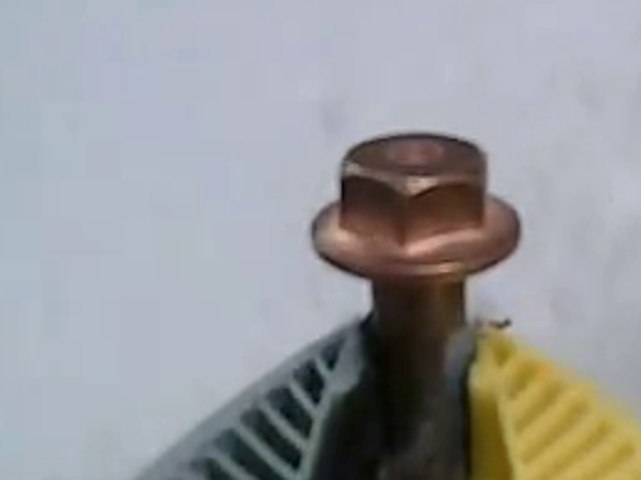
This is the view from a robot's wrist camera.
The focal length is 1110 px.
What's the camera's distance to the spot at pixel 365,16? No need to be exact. Close to 38 centimeters.
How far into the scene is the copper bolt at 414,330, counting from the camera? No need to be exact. 12 centimeters or so.
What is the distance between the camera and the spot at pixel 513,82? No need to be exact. Estimated at 35 centimeters.
